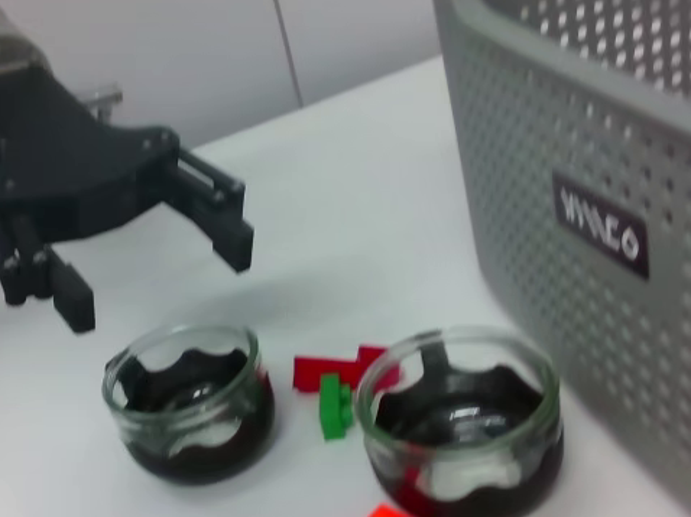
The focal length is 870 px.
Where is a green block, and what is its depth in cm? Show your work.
Pixel: (336, 413)
Edge pixels: (336, 374), (336, 438)
Size in the image = 438 - 374 = 64 px
Actual size: about 3.0 cm
Distance from the camera = focal length * actual size / size in the image = 870 * 3.0 / 64 = 40.8 cm
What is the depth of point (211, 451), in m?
0.385
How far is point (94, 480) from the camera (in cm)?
43.4
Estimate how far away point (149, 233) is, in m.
0.645
